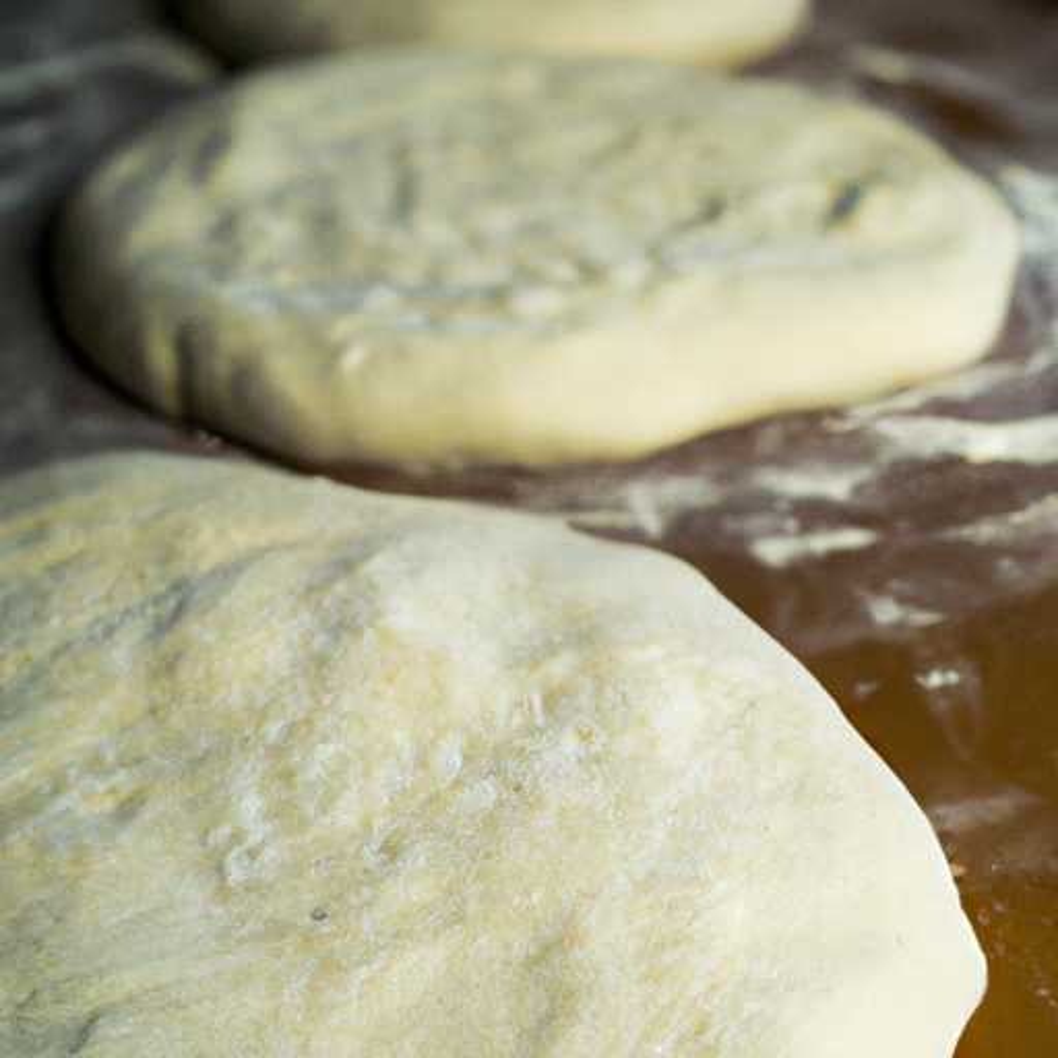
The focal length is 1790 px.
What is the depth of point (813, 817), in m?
0.279
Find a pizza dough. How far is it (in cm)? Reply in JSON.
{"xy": [527, 259], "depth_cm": 37.3}
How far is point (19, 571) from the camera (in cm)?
31.0
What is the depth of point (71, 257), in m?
0.393
